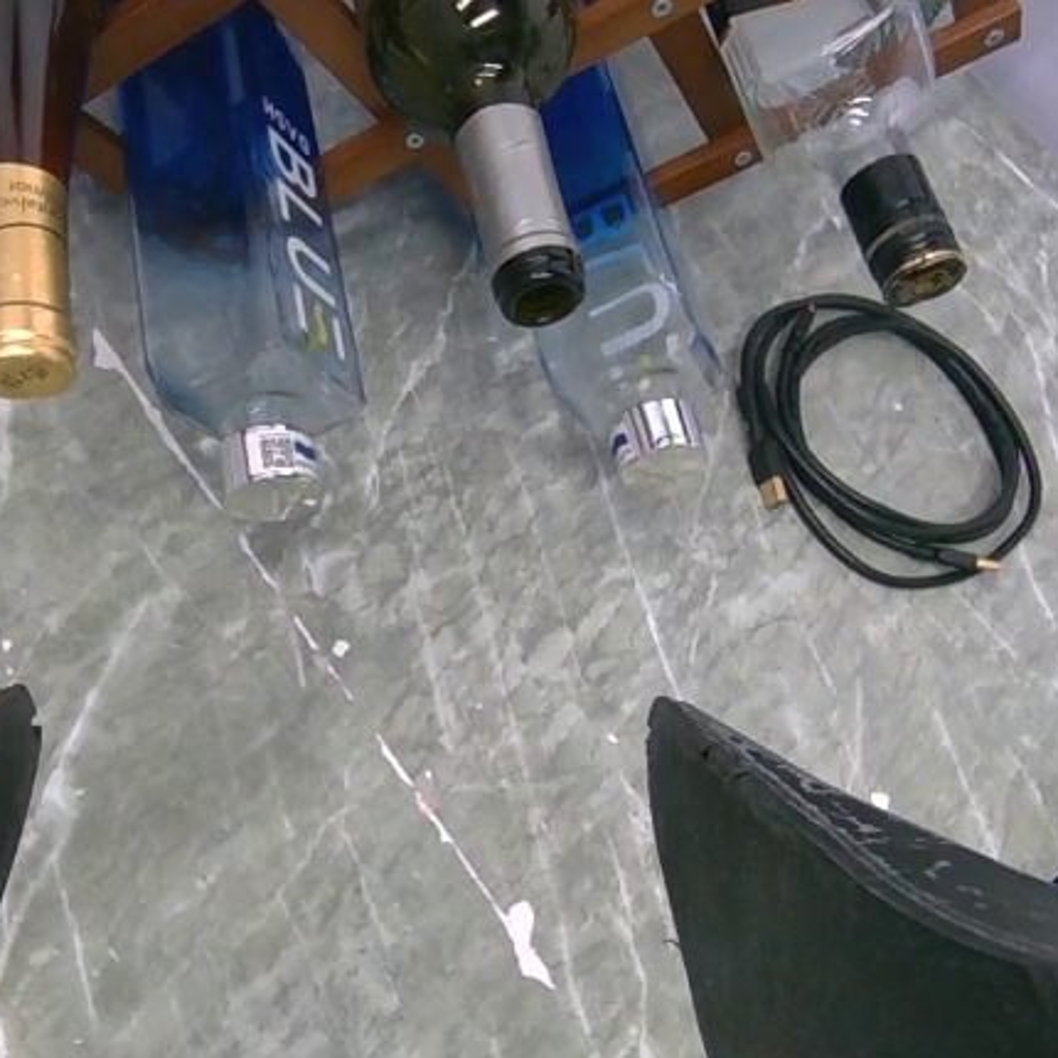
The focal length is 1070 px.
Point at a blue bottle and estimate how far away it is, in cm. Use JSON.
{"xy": [633, 367], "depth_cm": 39.8}
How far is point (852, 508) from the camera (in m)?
0.50
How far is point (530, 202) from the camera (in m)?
0.33
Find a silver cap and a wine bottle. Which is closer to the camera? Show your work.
Silver cap: at (271, 453), depth ≈ 35.9 cm
Wine bottle: at (11, 45), depth ≈ 31.9 cm
Comparison: 31.9 < 35.9
Answer: wine bottle
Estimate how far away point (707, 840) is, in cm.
12.2
